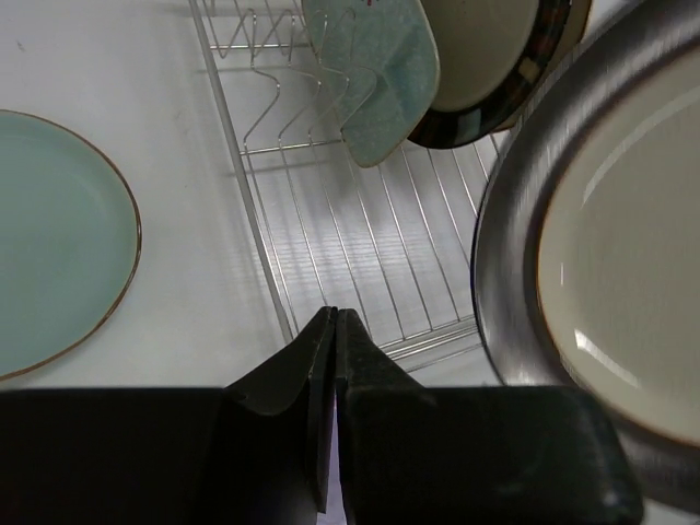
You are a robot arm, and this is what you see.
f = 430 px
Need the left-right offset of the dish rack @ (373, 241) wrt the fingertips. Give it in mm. Right: 26 mm
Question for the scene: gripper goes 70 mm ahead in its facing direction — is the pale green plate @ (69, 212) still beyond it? Yes
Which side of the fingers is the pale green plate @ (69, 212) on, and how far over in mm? Left: 211 mm
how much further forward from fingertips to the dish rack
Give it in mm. Approximately 194 mm
